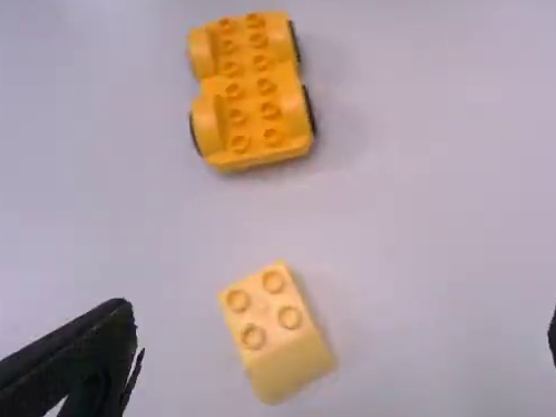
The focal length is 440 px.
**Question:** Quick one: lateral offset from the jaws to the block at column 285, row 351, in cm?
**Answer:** 2.4 left

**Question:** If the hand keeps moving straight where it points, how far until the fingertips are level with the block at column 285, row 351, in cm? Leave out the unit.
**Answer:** 5.3

